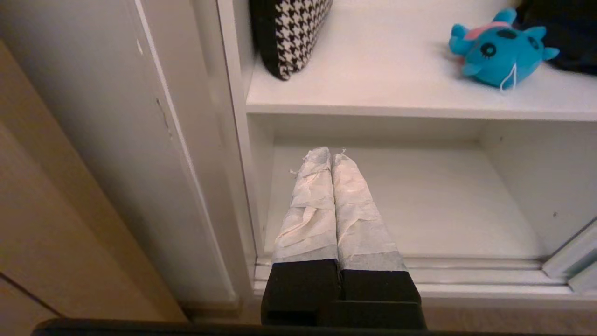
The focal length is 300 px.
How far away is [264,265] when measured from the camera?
0.760 m

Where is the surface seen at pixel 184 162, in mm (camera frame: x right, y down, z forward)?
(-147, -11, 390)

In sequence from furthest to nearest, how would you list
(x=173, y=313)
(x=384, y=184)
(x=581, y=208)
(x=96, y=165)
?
(x=384, y=184)
(x=581, y=208)
(x=173, y=313)
(x=96, y=165)

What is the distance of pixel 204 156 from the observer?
394mm

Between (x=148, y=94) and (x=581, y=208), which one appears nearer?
(x=148, y=94)

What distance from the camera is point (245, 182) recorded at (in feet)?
1.928

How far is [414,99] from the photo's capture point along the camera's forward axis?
487 millimetres

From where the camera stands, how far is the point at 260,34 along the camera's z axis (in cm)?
48.9

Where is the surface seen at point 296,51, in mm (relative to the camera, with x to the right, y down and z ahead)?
(-4, -200, 507)

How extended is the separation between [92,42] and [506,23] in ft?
2.091

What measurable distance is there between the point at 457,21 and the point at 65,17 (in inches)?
31.28

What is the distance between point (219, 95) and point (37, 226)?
23.4 centimetres

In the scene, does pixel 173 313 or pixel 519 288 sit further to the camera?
pixel 519 288

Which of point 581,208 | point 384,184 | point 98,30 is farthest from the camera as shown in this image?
point 384,184

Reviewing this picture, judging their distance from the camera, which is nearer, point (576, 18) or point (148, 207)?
point (148, 207)

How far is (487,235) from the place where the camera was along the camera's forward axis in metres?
0.831

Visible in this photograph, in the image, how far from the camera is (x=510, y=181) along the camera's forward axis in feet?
3.037

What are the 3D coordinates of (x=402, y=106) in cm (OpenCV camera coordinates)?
(16.1, -10.2, 47.2)

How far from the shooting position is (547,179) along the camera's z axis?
2.570ft

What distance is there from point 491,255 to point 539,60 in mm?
519

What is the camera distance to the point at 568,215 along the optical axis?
0.718 m

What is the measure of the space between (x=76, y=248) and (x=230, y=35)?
0.308 metres

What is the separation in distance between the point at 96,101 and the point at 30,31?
0.075m
